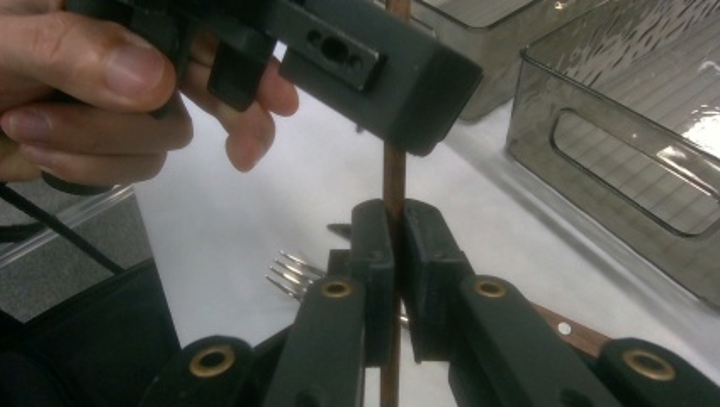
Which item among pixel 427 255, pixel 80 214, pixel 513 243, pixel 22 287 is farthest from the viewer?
pixel 80 214

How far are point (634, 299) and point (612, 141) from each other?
0.111 meters

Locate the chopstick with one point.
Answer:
[391, 180]

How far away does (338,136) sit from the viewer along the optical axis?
11.47 inches

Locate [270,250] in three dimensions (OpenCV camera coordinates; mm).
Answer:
(-58, 30, 241)

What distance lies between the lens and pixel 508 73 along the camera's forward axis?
0.842ft

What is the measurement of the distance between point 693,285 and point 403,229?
7.19 inches

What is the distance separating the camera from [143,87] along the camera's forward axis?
0.109 m

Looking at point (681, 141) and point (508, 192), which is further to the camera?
point (508, 192)

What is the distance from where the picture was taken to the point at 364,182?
26.1cm

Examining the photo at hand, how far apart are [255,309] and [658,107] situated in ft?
0.990

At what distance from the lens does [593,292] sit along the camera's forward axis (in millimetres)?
193

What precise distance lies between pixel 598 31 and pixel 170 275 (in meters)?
0.313

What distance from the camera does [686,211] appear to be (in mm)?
208

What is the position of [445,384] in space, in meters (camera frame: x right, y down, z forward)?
(0.042, 0.088, 0.180)

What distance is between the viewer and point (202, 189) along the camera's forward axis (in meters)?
0.282

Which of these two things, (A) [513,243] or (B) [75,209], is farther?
(B) [75,209]

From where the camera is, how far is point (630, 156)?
235 mm
